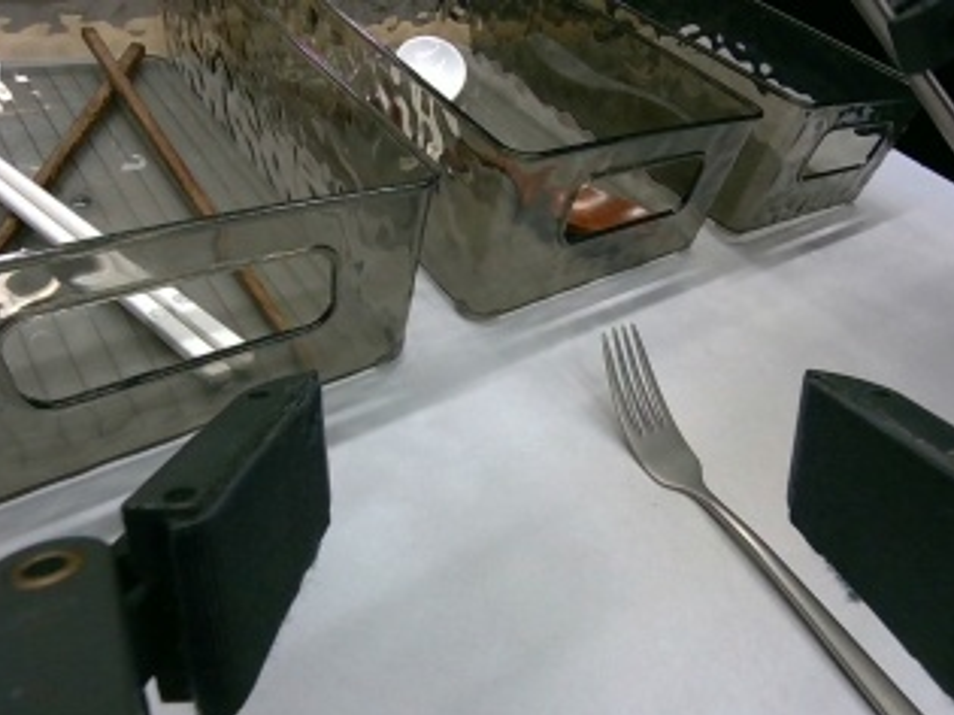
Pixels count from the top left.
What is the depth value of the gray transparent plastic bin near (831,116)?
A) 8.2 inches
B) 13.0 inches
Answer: B)
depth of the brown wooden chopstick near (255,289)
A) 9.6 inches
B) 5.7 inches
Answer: A)
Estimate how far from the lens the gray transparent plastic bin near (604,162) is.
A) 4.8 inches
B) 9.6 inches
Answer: B)
